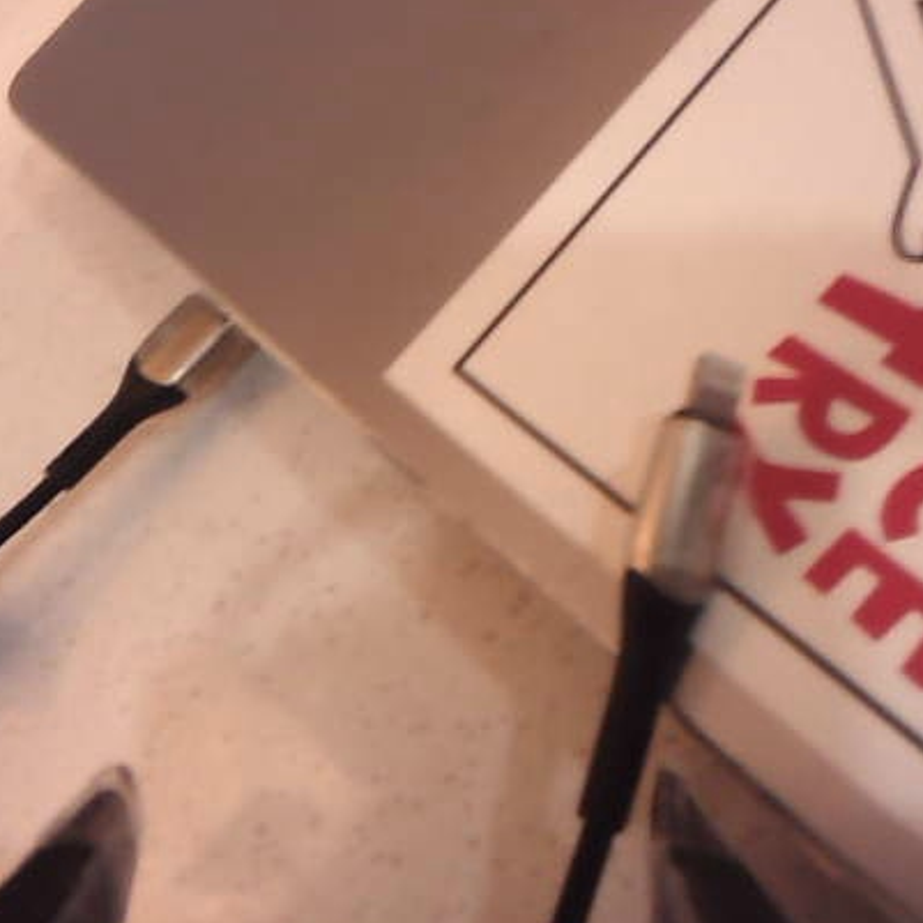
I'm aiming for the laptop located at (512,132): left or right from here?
Right!
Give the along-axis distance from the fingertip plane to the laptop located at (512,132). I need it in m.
Roughly 0.093m.
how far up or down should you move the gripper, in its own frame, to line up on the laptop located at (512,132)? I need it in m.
Up: 0.038m.
